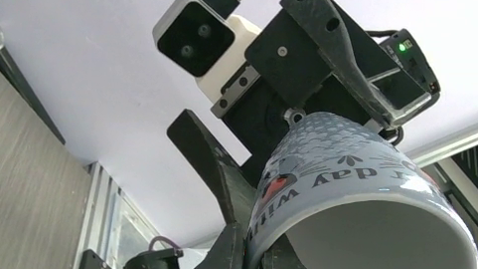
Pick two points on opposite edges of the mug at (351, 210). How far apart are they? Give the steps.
True size ≈ 5.7 cm
Opposite edges: (251, 215), (451, 207)
Size in the image = √((451 − 251)² + (215 − 207)²) = 200 px
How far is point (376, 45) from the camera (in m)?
0.241
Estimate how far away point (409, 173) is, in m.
0.126
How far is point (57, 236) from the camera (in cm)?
59.9
